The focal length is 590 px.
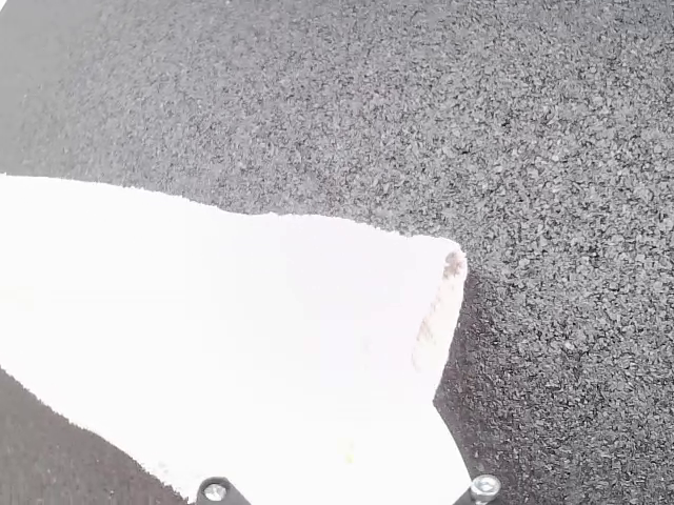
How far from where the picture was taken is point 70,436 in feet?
0.755

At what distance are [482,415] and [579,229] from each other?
0.058 m

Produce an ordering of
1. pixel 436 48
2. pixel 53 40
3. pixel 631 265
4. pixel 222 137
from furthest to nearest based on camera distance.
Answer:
pixel 53 40 > pixel 222 137 > pixel 436 48 > pixel 631 265

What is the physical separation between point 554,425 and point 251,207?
0.433 ft

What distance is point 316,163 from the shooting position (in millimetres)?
203

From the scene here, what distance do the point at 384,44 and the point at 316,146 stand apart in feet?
0.157

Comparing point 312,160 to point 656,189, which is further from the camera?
point 312,160

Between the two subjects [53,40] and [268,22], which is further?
[53,40]

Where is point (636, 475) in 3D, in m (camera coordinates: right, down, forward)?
(0.075, 0.055, 0.122)

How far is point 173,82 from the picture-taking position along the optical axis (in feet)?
0.874

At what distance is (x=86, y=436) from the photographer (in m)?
0.224

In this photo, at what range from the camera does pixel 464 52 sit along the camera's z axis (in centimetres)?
18.7

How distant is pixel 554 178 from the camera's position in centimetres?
15.8

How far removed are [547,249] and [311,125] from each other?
10.1 centimetres

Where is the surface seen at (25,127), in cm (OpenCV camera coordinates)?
(-23.4, -10.0, 35.5)

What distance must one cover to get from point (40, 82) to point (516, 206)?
0.374 meters

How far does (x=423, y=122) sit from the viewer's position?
7.34 inches

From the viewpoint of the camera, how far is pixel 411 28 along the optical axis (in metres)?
0.202

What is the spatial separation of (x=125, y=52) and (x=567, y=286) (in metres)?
0.283

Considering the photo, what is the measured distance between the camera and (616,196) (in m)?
0.147

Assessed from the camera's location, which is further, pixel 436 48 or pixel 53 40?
pixel 53 40

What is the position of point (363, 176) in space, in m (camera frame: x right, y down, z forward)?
(0.006, -0.029, 0.192)

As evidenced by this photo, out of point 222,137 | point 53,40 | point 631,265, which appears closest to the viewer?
point 631,265
